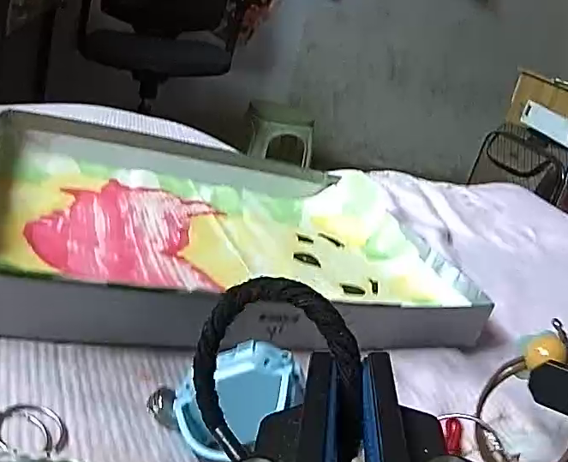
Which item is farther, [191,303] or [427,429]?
[191,303]

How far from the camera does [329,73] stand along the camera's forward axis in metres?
2.371

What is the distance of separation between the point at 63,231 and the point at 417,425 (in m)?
0.288

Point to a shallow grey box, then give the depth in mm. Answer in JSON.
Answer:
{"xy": [185, 313], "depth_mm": 251}

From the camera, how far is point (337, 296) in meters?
0.372

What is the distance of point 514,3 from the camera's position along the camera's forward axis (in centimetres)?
244.2

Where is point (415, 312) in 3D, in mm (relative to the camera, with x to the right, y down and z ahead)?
(82, 51, 321)

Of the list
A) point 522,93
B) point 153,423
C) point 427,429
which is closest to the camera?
point 427,429

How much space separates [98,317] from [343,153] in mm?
2424

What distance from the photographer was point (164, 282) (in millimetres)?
314

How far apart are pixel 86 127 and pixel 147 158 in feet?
0.208

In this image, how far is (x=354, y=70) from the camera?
7.868 ft

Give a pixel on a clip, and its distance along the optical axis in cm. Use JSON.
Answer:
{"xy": [14, 446], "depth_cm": 16.8}

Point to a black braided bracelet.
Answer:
[271,304]

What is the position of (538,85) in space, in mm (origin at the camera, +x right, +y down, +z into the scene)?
(950, -558, 1778)

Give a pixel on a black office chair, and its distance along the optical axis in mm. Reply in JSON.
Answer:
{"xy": [168, 4], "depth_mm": 1772}

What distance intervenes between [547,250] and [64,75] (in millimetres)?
1960

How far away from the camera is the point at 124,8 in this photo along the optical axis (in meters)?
1.735

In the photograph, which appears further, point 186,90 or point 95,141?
point 186,90

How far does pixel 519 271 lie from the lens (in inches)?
21.03

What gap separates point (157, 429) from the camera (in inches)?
8.11
